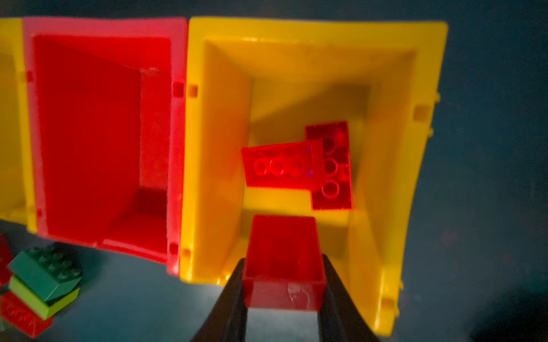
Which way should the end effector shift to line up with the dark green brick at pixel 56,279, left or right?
left
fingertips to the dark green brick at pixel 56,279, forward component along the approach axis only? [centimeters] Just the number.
8.1
